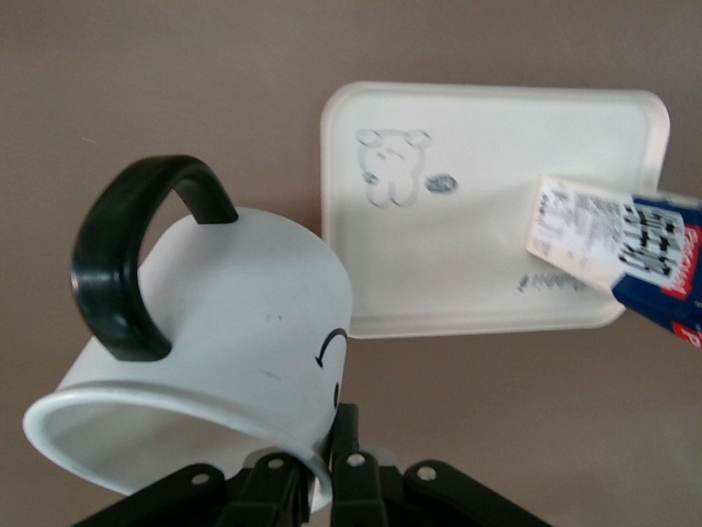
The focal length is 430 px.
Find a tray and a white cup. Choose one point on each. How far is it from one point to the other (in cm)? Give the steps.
Tray: at (434, 167), depth ≈ 36.4 cm
White cup: at (213, 362), depth ≈ 11.1 cm
Gap across the image ≈ 15.3 cm
Depth gap = 36.4 − 11.1 = 25.3 cm
Straight-line distance = √(gap across the image² + depth gap²) = √(15.3² + 25.3²) = 29.6 cm
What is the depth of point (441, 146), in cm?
35.9
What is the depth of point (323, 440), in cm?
12.7
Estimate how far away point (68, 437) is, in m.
0.135
